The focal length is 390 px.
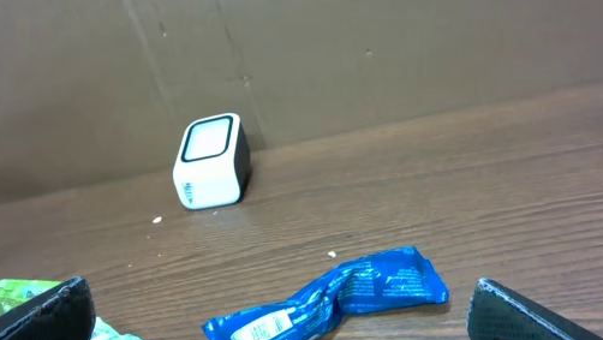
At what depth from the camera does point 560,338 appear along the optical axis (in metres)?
0.07

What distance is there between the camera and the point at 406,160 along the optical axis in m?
0.51

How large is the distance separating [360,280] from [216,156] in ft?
0.93

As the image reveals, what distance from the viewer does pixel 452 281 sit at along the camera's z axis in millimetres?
324

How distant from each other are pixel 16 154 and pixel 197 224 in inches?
19.45

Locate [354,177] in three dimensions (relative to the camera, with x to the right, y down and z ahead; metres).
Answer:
(0.068, 0.009, 0.508)

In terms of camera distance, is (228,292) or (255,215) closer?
(228,292)

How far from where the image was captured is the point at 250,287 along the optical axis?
0.38 m

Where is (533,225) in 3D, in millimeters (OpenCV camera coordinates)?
(205, 49, 356)

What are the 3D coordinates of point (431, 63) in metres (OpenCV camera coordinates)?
(0.190, -0.157, 0.575)

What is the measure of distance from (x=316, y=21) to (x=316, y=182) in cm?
23.4

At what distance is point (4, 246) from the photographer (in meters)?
0.59

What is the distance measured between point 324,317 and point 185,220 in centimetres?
28.5

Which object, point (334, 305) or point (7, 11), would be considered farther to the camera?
point (7, 11)

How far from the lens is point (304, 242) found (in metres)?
0.42

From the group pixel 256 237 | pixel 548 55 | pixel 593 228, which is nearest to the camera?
pixel 593 228

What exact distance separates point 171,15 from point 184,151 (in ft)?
0.70

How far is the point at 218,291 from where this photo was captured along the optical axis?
15.06 inches

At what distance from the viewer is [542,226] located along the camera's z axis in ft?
1.16

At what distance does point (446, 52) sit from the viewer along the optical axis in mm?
565

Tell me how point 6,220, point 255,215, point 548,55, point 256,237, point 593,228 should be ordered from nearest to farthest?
point 593,228
point 256,237
point 255,215
point 548,55
point 6,220

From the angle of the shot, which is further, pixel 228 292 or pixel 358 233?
pixel 358 233

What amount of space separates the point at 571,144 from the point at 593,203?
11.1cm
